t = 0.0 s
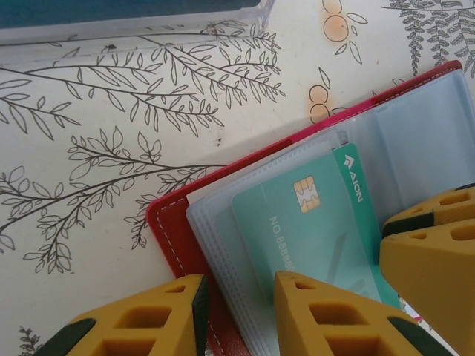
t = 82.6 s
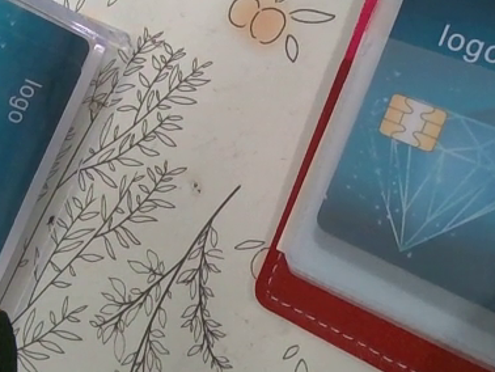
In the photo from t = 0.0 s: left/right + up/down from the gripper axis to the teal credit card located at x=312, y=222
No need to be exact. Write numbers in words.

Twenty-five millimetres right, then fourteen millimetres up.

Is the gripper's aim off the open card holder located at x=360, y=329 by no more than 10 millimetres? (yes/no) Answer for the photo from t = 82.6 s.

No.

